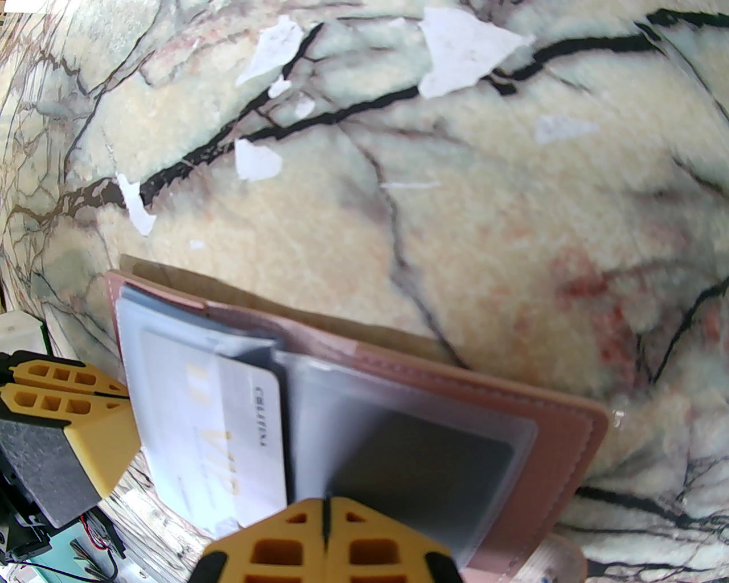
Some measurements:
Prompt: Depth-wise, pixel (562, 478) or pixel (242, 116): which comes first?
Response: pixel (562, 478)

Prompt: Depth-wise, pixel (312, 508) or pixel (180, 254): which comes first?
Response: pixel (312, 508)

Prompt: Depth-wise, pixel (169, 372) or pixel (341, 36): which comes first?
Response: pixel (341, 36)

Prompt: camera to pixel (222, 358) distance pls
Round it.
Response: 4 inches

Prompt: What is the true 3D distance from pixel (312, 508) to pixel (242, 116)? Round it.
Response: 4 inches

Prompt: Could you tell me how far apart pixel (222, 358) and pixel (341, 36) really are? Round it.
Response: 3 inches

